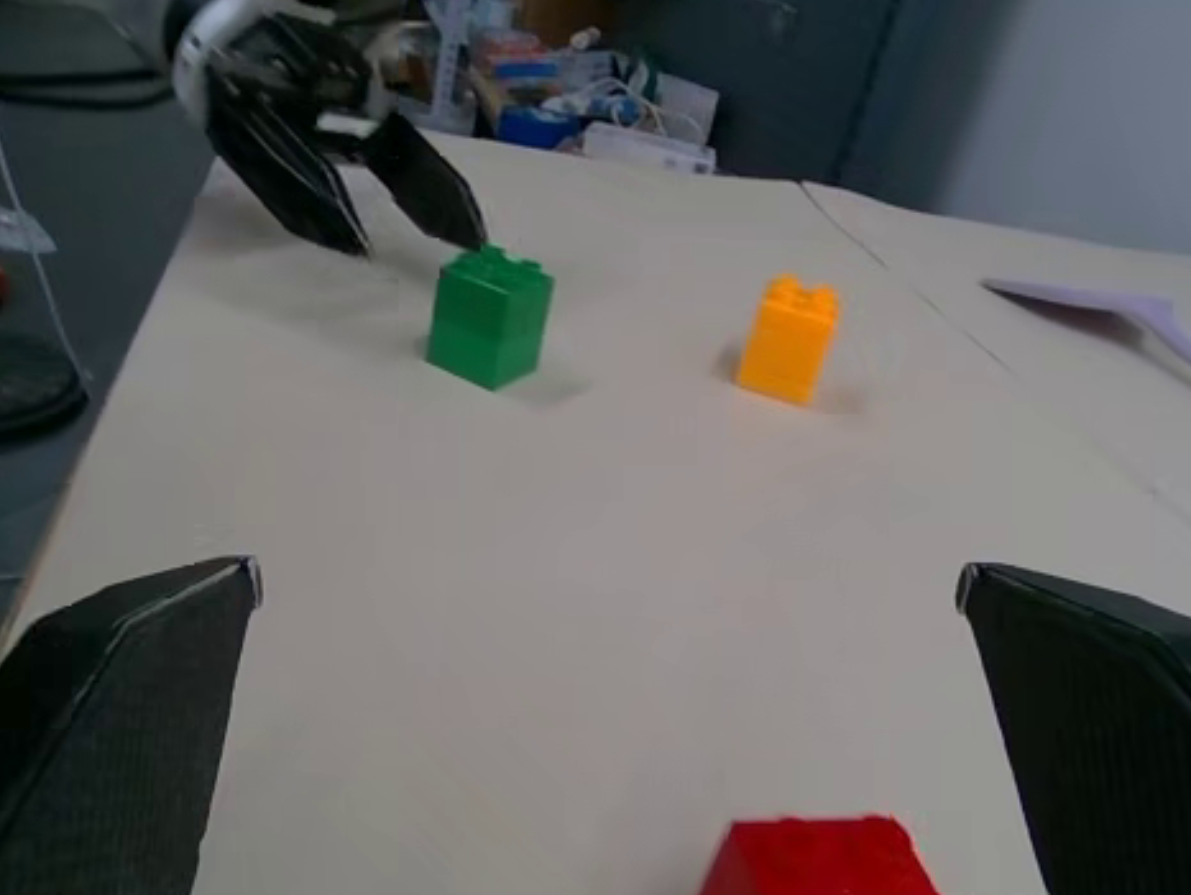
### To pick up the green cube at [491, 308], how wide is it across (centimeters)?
About 3.8 centimeters

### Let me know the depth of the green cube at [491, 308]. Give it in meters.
About 0.341 meters

